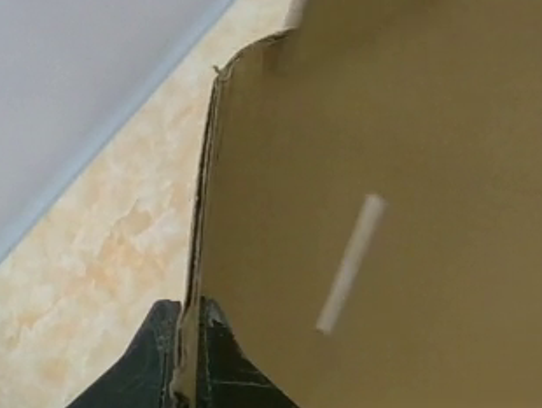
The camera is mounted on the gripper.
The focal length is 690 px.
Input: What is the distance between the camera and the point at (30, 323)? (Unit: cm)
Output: 55.5
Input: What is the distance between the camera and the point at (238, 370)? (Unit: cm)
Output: 10.2
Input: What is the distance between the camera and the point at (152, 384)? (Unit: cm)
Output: 9.4
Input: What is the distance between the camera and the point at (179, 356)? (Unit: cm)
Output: 10.7
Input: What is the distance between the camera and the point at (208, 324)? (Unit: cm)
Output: 12.4
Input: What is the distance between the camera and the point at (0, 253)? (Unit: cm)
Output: 59.2
